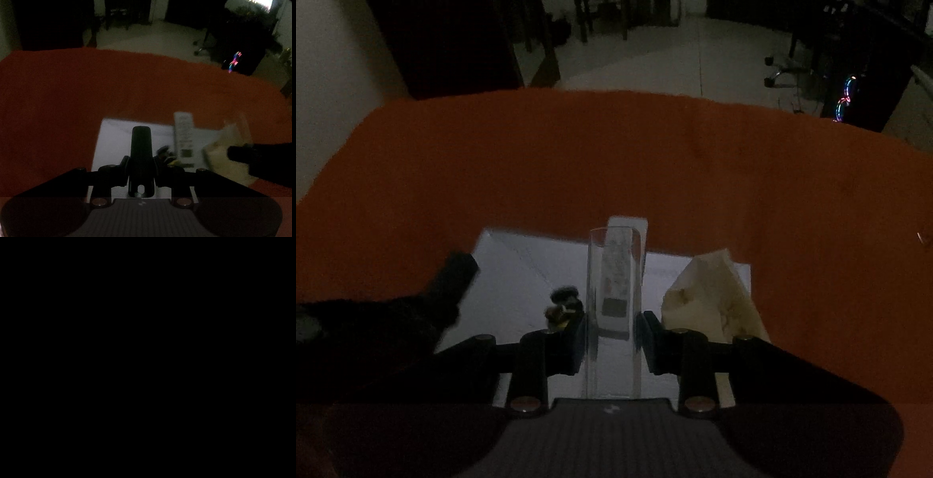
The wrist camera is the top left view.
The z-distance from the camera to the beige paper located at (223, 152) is 29.1 centimetres.
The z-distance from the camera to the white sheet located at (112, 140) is 31.8 centimetres.
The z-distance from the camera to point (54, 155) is 30.3 centimetres.
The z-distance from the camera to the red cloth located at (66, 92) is 42.6 centimetres.
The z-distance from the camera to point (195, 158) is 30.5 centimetres.
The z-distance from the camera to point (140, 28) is 202.5 centimetres.
